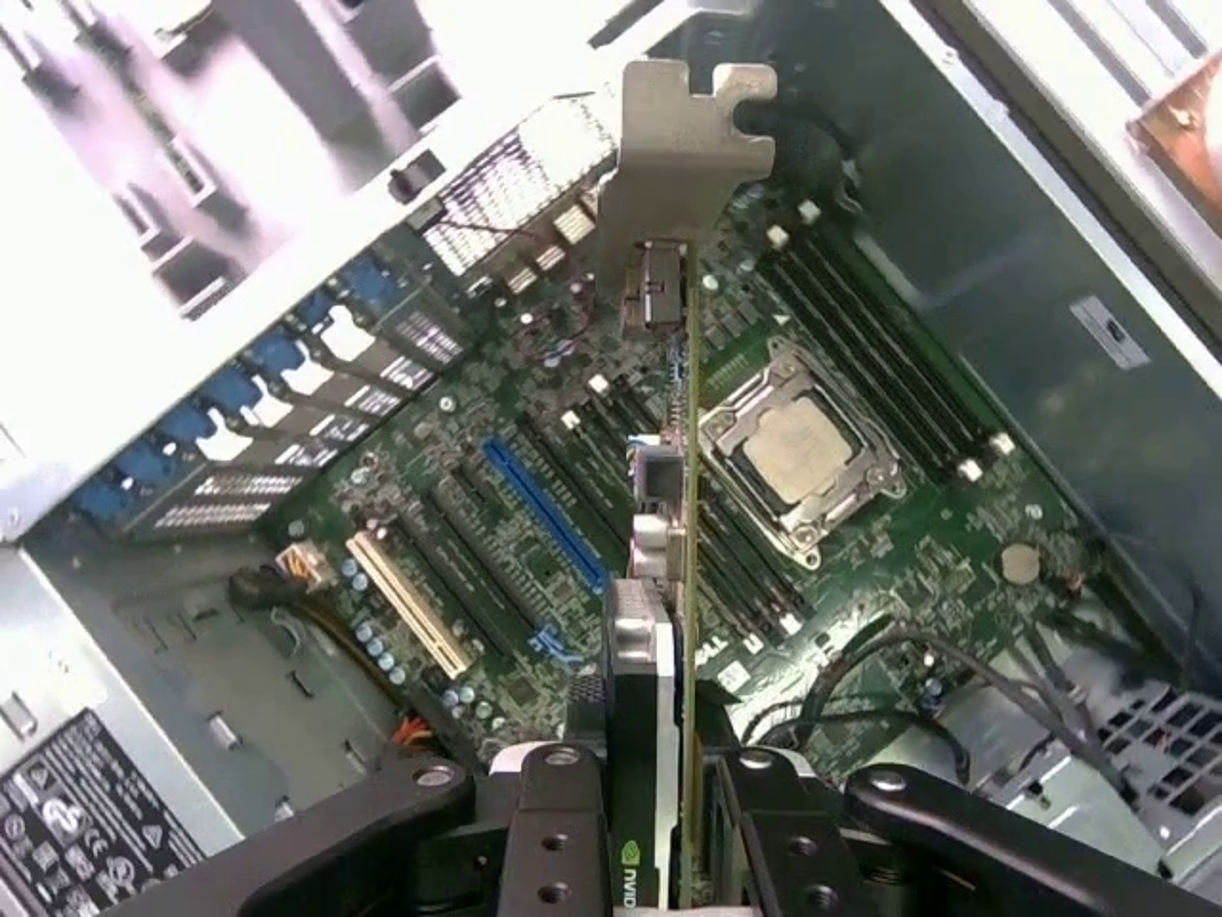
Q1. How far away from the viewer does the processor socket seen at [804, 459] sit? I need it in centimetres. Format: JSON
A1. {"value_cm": 37.1}

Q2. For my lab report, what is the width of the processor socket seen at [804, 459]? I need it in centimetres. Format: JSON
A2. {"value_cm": 7.4}

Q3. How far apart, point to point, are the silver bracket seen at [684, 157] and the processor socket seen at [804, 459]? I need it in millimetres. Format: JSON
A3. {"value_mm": 272}

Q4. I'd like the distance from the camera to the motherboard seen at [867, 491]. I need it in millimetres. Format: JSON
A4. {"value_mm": 372}

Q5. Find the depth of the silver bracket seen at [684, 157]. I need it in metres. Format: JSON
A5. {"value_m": 0.116}

